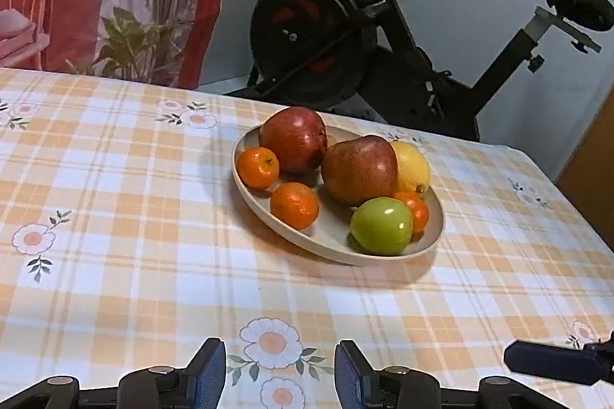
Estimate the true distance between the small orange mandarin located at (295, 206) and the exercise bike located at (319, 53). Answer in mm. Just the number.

1192

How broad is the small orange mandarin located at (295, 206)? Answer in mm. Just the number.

38

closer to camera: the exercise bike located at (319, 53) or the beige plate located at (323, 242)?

beige plate

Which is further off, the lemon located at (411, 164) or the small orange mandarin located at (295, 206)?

lemon

